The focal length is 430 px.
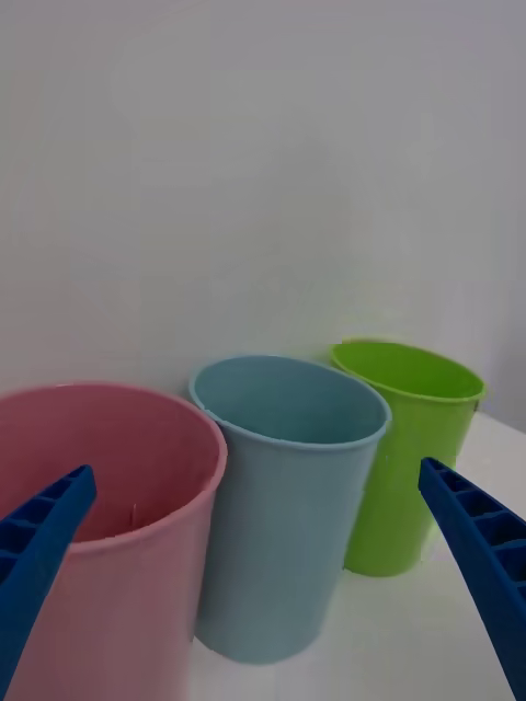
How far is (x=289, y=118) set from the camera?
0.378 m

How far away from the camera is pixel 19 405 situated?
29.1 cm

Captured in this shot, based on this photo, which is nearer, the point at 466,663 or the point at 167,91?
the point at 167,91

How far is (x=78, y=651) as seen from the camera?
20.9cm

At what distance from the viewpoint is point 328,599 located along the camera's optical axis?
381mm

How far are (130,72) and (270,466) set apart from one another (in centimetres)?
28.5

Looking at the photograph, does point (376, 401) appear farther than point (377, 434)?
Yes

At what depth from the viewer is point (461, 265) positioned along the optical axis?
2.142 feet

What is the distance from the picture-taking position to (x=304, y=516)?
307mm

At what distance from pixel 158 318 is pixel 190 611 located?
8.64 inches

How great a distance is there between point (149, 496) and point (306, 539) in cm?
12.7

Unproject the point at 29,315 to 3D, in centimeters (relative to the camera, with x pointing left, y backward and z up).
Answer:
(16.3, -30.0, 2.6)

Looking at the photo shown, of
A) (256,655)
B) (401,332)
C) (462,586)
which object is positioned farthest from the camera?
(401,332)

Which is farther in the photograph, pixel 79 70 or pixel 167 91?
pixel 167 91

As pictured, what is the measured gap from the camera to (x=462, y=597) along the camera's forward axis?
461 millimetres

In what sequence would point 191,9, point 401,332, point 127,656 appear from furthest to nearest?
point 401,332 → point 191,9 → point 127,656

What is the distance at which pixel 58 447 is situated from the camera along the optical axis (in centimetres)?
31.6

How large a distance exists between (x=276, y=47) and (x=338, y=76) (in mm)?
73

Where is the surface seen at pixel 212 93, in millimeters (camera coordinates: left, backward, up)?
(38, -330, 200)

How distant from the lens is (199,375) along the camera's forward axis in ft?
1.194

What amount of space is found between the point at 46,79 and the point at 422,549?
0.558 meters

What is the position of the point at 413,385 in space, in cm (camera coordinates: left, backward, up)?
(-18.8, -53.0, -4.0)

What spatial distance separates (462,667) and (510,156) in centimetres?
64.1
